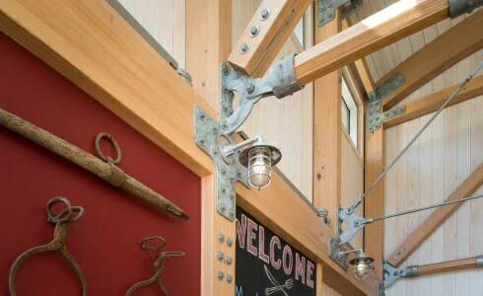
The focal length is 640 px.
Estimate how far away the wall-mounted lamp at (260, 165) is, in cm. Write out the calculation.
Opposite edges: (260, 142), (260, 189)
Real span ≈ 18.2 cm
Span in pixels = 189 − 142 = 47 px
Depth = focal length × real span / span in pixels = 640 × 18.2 / 47 = 247.8 cm
